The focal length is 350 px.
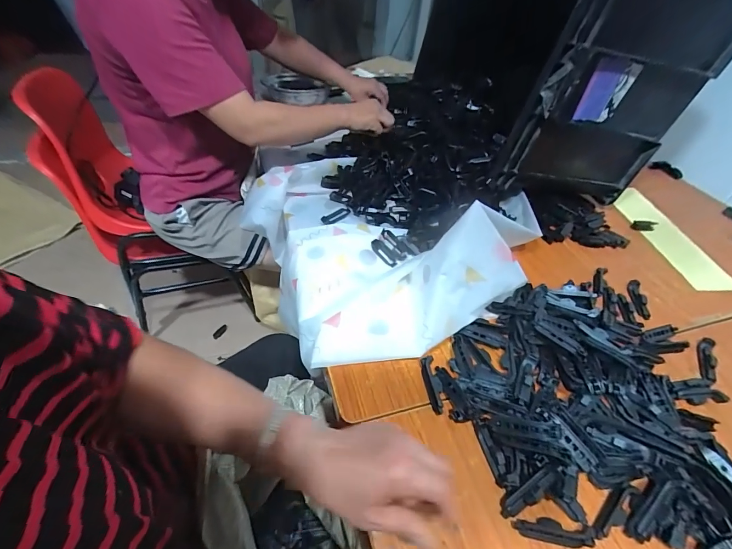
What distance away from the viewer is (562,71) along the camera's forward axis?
527mm

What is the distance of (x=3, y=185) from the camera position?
1423mm

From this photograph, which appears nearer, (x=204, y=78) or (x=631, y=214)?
(x=204, y=78)

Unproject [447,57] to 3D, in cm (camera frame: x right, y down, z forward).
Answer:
(21.2, -56.2, 92.1)

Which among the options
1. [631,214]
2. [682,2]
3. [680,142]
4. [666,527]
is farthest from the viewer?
[680,142]

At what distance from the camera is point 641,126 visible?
2.069 ft

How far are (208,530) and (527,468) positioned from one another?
358 mm

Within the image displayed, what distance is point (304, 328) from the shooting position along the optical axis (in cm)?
49.3

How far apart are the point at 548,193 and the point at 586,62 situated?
0.853ft

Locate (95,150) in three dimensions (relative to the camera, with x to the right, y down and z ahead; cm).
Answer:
(-68.7, -31.6, 89.5)

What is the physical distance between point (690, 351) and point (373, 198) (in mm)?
549

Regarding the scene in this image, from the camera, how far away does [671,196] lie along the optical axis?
2.762 ft

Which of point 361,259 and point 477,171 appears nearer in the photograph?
point 361,259

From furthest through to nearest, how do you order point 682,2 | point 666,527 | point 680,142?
point 680,142 → point 682,2 → point 666,527

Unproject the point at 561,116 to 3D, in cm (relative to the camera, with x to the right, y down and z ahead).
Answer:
(31.7, -25.6, 57.6)

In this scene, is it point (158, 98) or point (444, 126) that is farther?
point (444, 126)

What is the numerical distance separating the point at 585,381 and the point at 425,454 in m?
0.259

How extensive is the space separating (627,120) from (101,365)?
81.8 cm

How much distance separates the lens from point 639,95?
23.13 inches

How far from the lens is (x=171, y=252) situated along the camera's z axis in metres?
0.959

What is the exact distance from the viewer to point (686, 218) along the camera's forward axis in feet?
2.678

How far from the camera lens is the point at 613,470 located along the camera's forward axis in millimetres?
378

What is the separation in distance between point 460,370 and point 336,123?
0.530 metres
